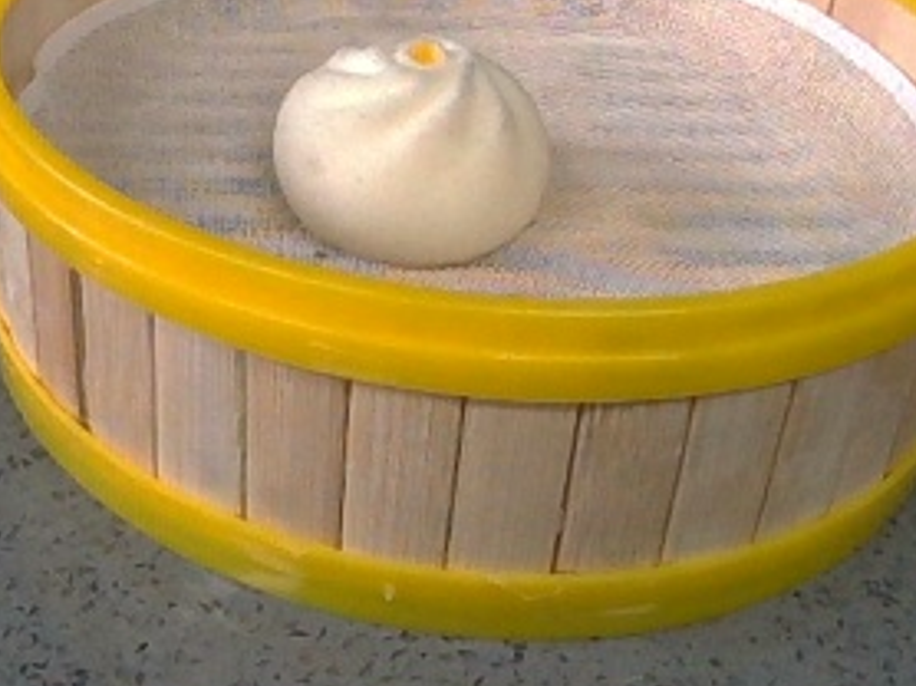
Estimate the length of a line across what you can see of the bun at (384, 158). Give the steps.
Real size ~ 5.7 cm
Edges: (274, 172), (546, 138)
Size in the image = sqrt((546 - 274)**2 + (172 - 138)**2) = 274 px
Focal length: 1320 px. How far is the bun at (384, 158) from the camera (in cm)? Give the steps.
Distance from the camera = focal length * real size / size in the image = 1320 * 5.7 / 274 = 27.5 cm
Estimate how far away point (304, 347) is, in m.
0.20
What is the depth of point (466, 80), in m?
0.27
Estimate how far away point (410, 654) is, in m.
0.22
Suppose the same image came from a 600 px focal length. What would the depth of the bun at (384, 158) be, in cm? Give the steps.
Distance from the camera = focal length * real size / size in the image = 600 * 5.7 / 274 = 12.5 cm
